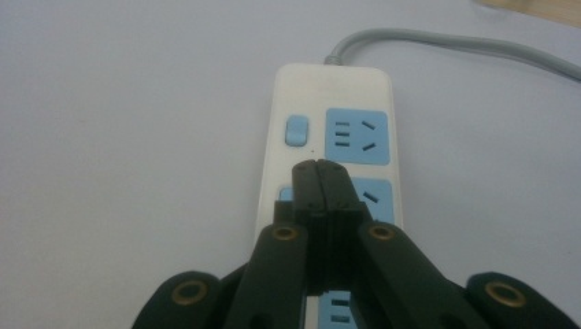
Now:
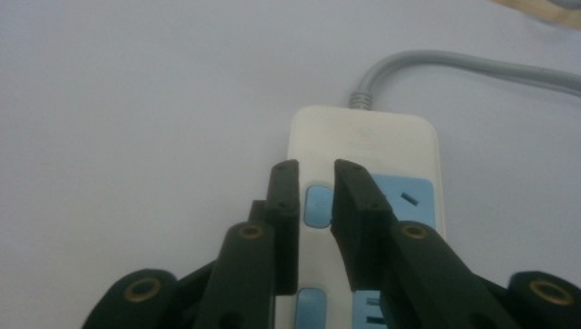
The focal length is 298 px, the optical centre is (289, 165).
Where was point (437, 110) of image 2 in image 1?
[399, 73]
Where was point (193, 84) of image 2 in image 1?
[198, 59]
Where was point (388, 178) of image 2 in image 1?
[352, 111]
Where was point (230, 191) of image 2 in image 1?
[229, 136]
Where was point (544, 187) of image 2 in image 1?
[488, 128]
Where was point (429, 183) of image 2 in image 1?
[384, 113]
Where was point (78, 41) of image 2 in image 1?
[105, 31]
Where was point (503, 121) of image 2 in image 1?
[454, 80]
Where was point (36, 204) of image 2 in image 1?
[73, 150]
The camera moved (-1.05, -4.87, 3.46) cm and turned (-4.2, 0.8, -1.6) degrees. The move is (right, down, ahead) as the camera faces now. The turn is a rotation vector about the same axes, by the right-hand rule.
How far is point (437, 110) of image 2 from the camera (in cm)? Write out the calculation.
Match in image 1: (399, 73)
Lens distortion: small
Without the rotation = (399, 73) rotated by (4.2, -0.8, 1.6) degrees = (400, 52)
Shift in y = 52 - 110 = -58 px
Pixels from centre = 52 - 165 = -113 px
Depth = (focal length · move down - pixels from centre · move ahead) / shift = (298 · (-4.87) - (-113) · 3.46) / (-58) = (-1451.26 - (-390.98)) / (-58) = -1060.28 / (-58) = 18.3 cm
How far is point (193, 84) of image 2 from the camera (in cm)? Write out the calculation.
Match in image 1: (198, 59)
Lens distortion: small
Without the rotation = (198, 59) rotated by (4.2, -0.8, 1.6) degrees = (194, 30)
Shift in y = 30 - 84 = -54 px
Pixels from centre = 30 - 165 = -135 px
Depth = (focal length · move down - pixels from centre · move ahead) / shift = (298 · (-4.87) - (-135) · 3.46) / (-54) = (-1451.26 - (-467.1)) / (-54) = -984.16 / (-54) = 18.2 cm
